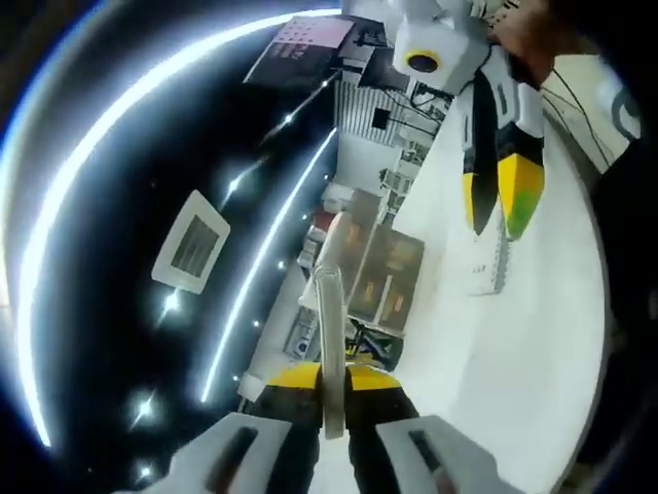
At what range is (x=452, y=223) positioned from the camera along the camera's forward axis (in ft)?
1.218

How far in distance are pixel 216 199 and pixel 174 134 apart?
1114 mm

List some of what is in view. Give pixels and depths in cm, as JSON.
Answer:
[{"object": "pale ruler", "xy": [329, 329], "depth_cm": 9.4}]

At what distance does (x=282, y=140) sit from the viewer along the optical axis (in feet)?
10.788

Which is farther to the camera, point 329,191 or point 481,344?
point 329,191

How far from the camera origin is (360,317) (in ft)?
1.428

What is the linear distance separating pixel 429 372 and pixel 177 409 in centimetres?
433.9

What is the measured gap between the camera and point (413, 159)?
386.3cm

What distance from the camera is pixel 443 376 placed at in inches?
8.70

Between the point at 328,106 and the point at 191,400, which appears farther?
the point at 328,106

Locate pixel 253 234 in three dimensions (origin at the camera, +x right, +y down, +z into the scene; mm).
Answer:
(-1404, -477, 3609)

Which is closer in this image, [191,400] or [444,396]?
[444,396]

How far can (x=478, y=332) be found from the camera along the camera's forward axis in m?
0.191

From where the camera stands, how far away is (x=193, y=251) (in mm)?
1949

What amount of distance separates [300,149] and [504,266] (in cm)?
452.8

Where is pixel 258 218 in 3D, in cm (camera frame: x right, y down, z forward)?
(-131.5, -74.8, 360.3)

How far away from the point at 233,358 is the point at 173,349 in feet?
7.047

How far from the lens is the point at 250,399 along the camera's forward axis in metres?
4.369
